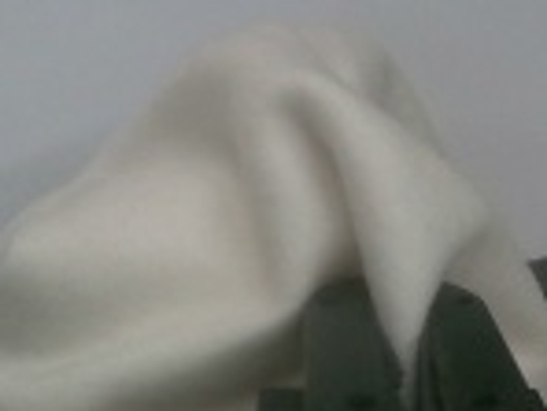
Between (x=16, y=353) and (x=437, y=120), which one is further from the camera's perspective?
(x=437, y=120)

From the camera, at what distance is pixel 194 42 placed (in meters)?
0.31

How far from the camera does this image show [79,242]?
123 millimetres

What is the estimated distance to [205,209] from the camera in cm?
12.4

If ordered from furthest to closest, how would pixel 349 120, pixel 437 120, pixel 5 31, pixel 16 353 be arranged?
pixel 437 120, pixel 5 31, pixel 16 353, pixel 349 120

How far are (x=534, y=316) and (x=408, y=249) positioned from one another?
0.04m

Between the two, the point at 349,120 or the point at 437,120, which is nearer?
the point at 349,120

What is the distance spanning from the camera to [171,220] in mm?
124

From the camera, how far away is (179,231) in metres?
0.12

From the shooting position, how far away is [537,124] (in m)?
0.35

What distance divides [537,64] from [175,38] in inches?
6.88

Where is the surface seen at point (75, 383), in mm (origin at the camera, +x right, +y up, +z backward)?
(-29, -27, -119)

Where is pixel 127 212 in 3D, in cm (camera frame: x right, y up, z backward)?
(-2.3, -0.1, -12.7)

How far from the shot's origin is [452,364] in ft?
0.28

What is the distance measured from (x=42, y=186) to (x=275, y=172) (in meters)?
0.15

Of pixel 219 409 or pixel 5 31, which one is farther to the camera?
pixel 5 31

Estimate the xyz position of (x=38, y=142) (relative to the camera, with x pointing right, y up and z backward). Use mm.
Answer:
(-72, 19, -254)

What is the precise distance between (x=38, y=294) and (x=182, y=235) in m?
0.02

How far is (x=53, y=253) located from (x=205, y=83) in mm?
35

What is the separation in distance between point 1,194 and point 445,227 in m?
0.17

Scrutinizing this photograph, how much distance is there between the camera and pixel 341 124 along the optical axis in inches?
4.28

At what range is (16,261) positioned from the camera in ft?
0.41

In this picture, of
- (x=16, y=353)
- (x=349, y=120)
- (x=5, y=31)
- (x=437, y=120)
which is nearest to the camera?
(x=349, y=120)
